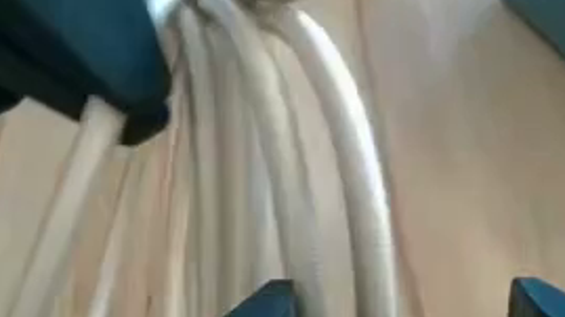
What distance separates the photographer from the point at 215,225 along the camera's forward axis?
0.13 m

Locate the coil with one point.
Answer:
(314, 225)

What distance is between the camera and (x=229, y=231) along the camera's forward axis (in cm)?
12.8

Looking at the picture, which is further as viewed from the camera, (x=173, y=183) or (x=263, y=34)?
(x=173, y=183)

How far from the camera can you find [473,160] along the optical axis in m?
0.30

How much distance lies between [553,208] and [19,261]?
0.23 metres

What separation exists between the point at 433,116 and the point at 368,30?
0.224ft

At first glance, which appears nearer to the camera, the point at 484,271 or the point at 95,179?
the point at 95,179

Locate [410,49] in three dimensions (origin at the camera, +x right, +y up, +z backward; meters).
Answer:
(0.065, 0.055, -0.345)

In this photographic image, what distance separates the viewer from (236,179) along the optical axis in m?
0.13

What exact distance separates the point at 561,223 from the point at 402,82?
4.11 inches

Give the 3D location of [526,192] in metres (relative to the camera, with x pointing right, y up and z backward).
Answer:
(0.104, -0.014, -0.283)

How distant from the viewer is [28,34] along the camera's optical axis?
0.406ft

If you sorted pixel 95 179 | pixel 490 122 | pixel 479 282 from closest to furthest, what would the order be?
pixel 95 179, pixel 479 282, pixel 490 122

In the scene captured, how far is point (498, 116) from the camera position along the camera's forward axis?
12.20 inches

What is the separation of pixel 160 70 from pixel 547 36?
0.25 metres

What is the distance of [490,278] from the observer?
0.26m

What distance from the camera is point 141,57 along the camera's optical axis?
0.415 feet
